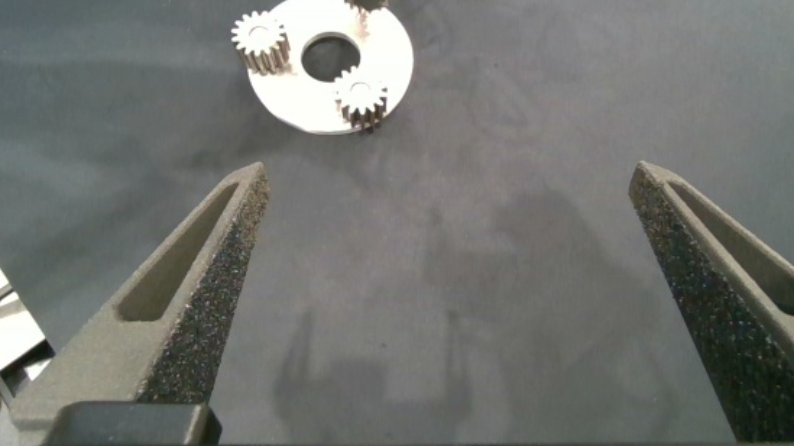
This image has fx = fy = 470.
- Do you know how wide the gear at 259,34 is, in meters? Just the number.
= 0.040
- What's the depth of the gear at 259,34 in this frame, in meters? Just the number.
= 0.367
